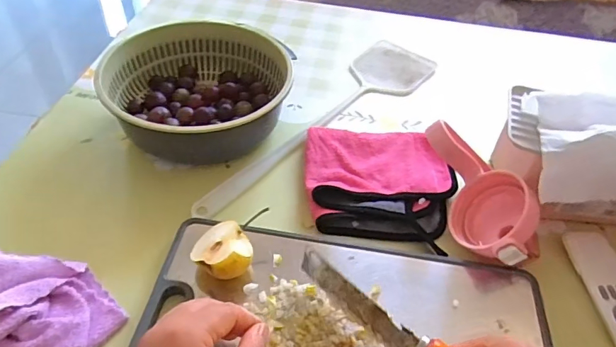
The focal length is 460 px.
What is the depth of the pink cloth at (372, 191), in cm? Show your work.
Opposite edges: (304, 185), (458, 185)
Actual span ≈ 17.6 cm
Apparent span = 458 − 304 = 154 px
Distance = focal length × actual span / apparent span = 460 × 17.6 / 154 = 52.6 cm
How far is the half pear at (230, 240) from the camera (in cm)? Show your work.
Opposite edges: (190, 259), (269, 208)
Actual span ≈ 8.7 cm
Apparent span = √((269 − 190)² + (259 − 208)²) = 94 px
Distance = focal length × actual span / apparent span = 460 × 8.7 / 94 = 42.6 cm
